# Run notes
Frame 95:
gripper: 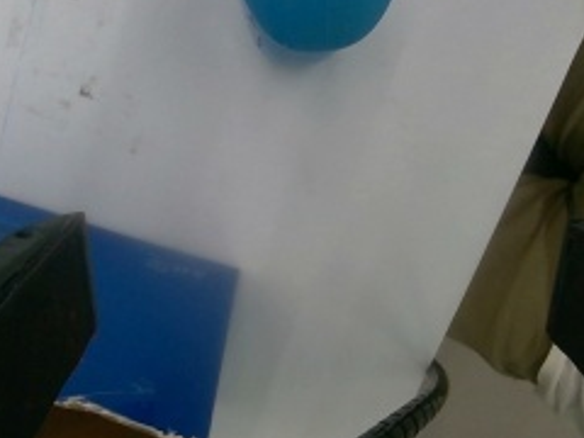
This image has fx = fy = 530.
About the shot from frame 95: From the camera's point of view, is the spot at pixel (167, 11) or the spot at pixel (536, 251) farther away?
The spot at pixel (536, 251)
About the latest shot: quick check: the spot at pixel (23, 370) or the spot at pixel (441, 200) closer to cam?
The spot at pixel (23, 370)
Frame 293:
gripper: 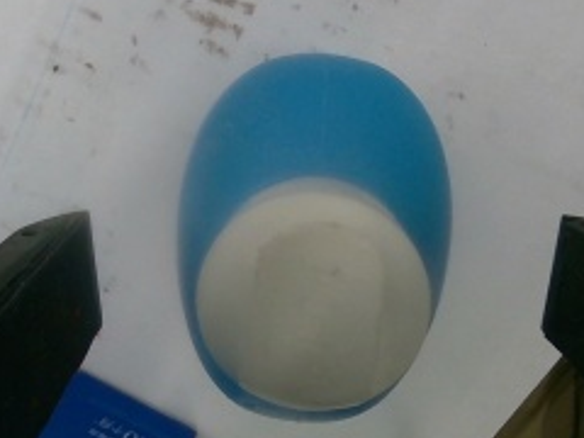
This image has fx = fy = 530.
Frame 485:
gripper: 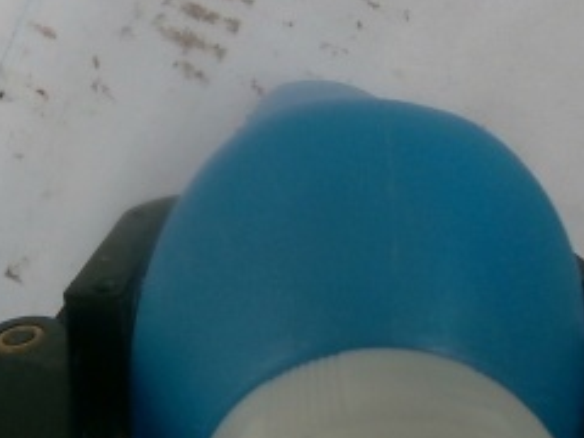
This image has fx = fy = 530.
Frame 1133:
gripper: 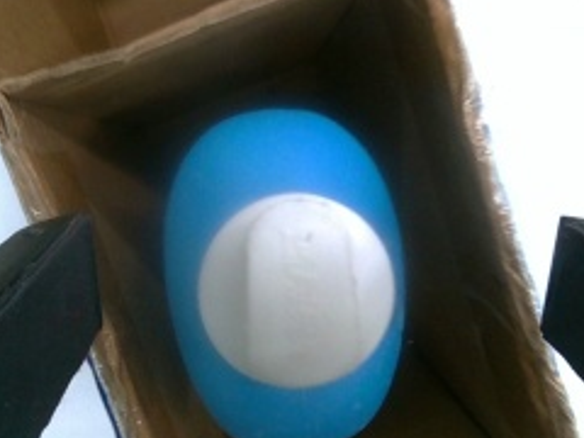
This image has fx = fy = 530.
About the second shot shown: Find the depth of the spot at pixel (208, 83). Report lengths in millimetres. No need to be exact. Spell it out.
Two hundred fifty-five millimetres
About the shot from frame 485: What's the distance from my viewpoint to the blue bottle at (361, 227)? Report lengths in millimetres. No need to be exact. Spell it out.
Seventy millimetres
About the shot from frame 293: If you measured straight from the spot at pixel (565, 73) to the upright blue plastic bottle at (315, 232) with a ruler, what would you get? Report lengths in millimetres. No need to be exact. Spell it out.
Two hundred thirty-eight millimetres
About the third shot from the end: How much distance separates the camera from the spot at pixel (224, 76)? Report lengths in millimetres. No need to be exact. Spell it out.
Two hundred fifty-four millimetres
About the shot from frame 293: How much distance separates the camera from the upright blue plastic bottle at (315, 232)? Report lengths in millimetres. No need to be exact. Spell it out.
Sixty-five millimetres
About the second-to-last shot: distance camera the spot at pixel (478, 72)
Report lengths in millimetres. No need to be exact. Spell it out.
Two hundred fourteen millimetres
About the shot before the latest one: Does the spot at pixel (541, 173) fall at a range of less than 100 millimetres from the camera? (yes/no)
No
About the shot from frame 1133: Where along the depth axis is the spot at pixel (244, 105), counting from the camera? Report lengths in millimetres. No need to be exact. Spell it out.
Two hundred sixty-one millimetres
